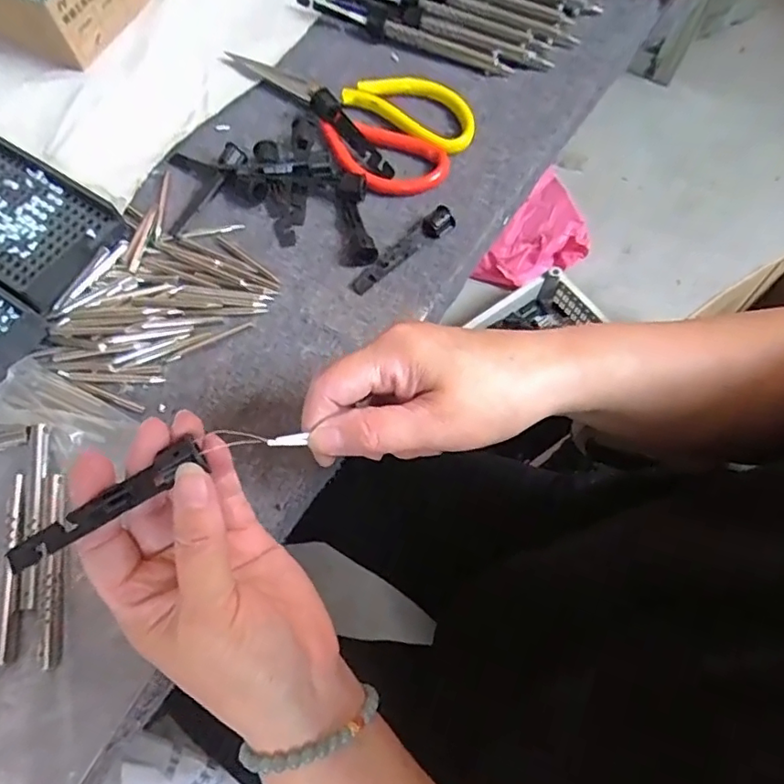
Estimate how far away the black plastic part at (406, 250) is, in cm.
38.9
